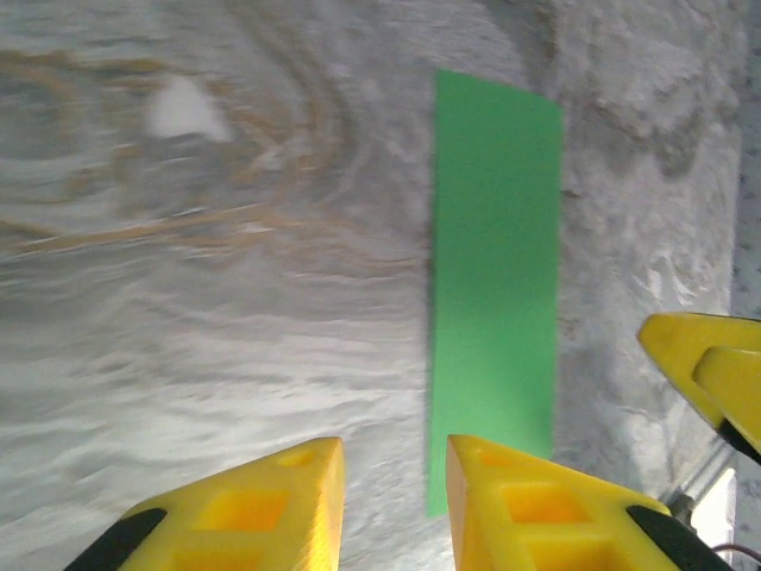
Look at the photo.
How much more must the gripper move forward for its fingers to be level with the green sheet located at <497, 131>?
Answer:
16.3 cm
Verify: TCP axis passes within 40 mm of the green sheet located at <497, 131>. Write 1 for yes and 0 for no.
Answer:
0
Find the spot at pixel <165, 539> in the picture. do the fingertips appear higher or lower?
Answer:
higher
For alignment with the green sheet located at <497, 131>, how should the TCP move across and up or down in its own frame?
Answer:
right by 5.0 cm / up by 4.3 cm
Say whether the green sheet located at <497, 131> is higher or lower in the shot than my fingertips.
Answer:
higher
